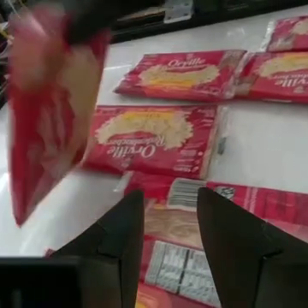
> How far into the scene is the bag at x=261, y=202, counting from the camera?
8.5 inches
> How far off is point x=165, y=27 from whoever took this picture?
20.4 inches
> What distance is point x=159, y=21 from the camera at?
21.3 inches
